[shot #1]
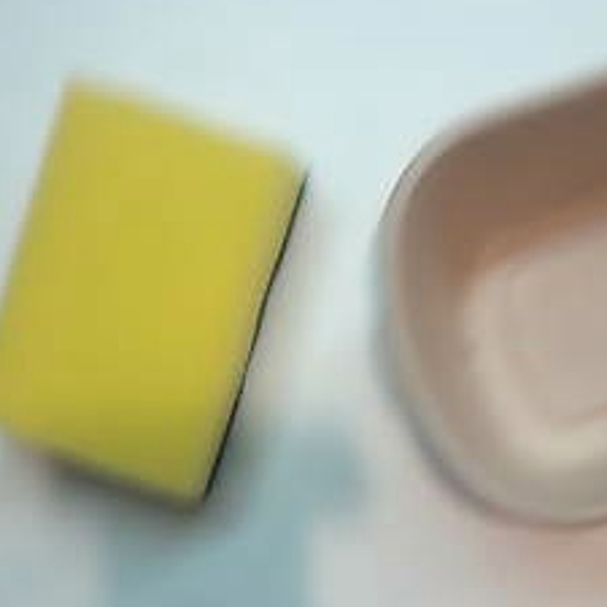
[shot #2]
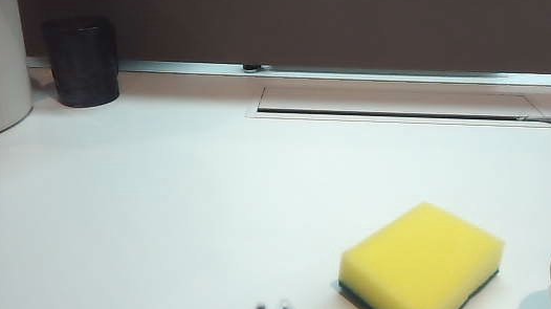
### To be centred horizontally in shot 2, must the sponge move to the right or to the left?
left

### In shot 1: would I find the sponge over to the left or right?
left

